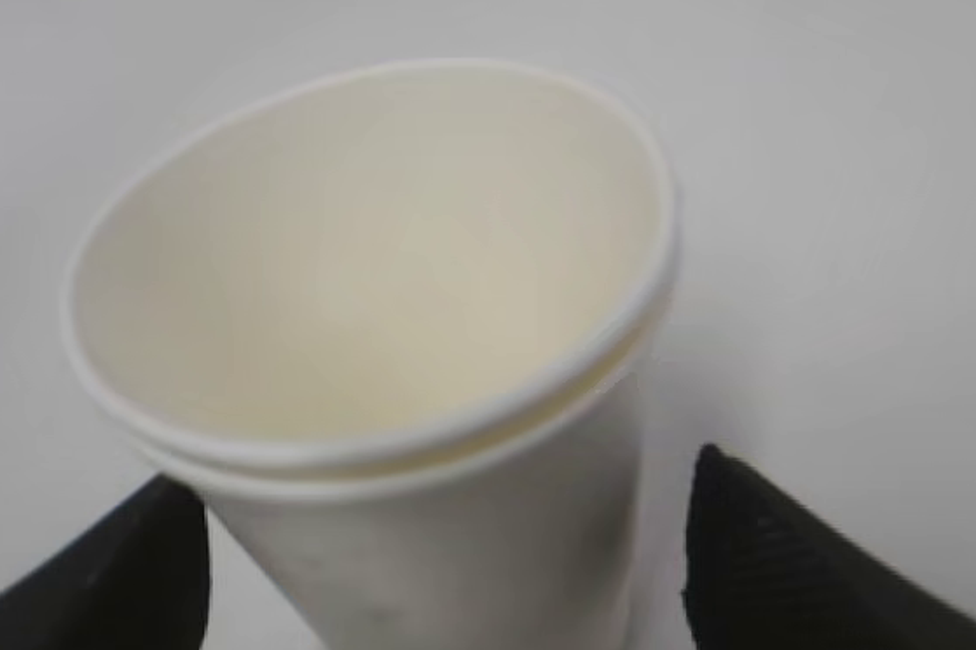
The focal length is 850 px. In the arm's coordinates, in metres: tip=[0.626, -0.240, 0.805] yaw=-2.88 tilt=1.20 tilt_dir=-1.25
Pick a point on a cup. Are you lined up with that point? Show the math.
Cup: pixel (418, 385)
Going straight down, the gripper lands at: (484, 645)
Offset right in the image ~ -0.004 m
Offset up in the image ~ 0.026 m
Image right, in the arm's axes = (cos(yaw), sin(yaw)) = (cos(-2.88), sin(-2.88)) = (-0.966, -0.259)
Image up, in the arm's axes = (-sin(yaw), cos(yaw)) = (0.259, -0.966)
Move = offset right * image right + offset up * image up = -0.004 * (-0.966, -0.259) + 0.026 * (0.259, -0.966) = (0.011, -0.024) m
Goal = tip + move = (0.626, -0.240) + (0.011, -0.024) = (0.637, -0.264) m
Length of the move = sqrt(0.011**2 + (-0.024)**2) = 0.026 m
Lined up (within 0.02 m)? 0.026 >= 0.02, so no
